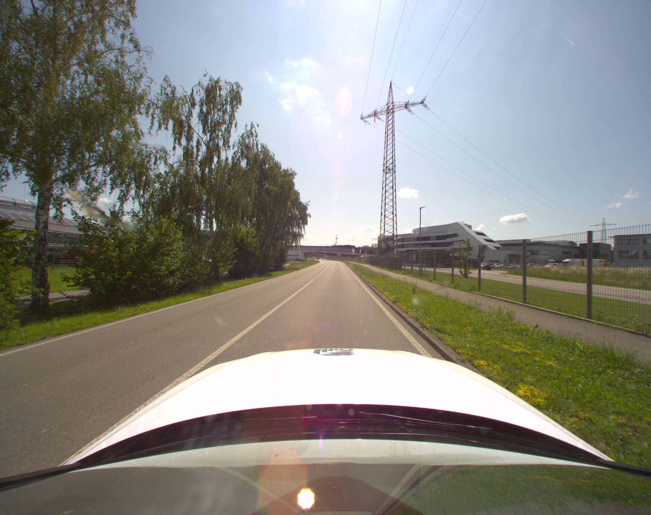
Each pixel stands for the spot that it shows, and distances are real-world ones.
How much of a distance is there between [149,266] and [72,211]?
2832mm

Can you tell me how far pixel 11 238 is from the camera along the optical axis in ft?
18.7

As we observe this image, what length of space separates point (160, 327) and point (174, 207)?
9.68 meters

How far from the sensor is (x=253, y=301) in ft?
28.1

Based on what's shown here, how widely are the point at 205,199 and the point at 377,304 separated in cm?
1300

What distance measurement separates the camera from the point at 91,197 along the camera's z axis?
8.26 meters

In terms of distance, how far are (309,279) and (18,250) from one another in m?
13.5

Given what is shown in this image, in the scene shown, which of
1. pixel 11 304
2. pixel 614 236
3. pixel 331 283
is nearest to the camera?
pixel 11 304

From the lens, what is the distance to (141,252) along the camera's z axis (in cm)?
855

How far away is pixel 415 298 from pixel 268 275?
49.7 feet

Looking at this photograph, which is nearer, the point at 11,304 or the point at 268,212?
the point at 11,304

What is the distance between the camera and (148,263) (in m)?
8.83

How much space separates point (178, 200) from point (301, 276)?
1098cm

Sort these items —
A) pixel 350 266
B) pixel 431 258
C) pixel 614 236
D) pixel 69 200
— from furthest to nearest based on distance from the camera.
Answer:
1. pixel 350 266
2. pixel 431 258
3. pixel 69 200
4. pixel 614 236

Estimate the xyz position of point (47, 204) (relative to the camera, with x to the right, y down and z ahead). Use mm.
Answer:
(-10012, -1806, 8634)

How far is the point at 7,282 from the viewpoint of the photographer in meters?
5.06

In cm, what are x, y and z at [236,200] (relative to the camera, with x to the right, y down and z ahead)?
(-593, -351, 1545)

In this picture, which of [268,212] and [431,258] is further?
[268,212]

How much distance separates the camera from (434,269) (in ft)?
50.1

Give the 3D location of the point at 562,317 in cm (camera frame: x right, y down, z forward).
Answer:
(560, 146, 587)

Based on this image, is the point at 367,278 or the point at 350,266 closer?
the point at 367,278

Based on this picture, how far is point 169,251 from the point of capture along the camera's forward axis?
9.97 meters

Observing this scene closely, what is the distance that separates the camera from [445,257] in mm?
13683
